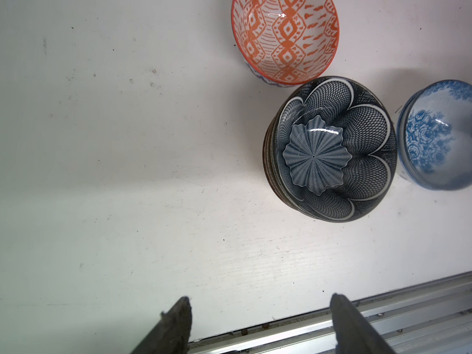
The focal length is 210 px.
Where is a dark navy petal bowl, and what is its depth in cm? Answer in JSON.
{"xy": [329, 149], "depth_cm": 22.0}
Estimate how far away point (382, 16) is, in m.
0.31
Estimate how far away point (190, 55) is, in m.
0.25
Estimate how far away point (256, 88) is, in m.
0.27
